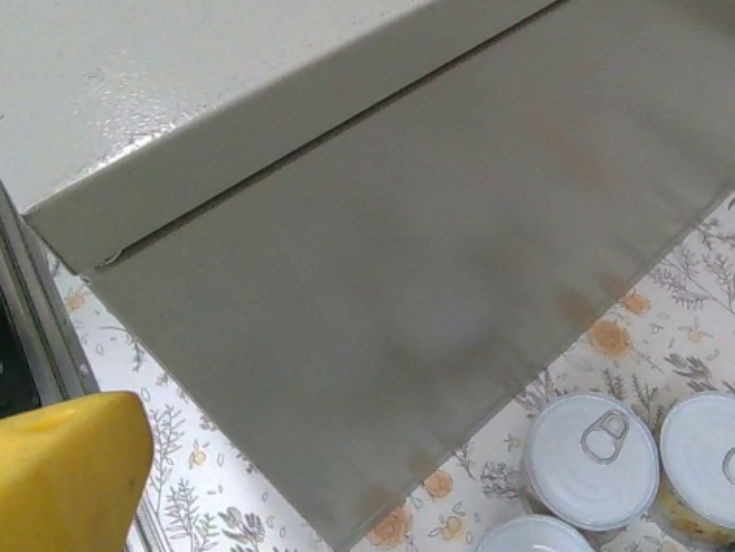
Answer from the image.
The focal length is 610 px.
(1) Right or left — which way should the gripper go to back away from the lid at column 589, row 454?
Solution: left
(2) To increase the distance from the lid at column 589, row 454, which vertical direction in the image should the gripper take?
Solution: up
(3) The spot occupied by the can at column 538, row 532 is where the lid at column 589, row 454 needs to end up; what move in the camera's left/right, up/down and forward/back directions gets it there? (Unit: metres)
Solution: 0.033 meters left, 0.031 meters down, 0.024 meters back
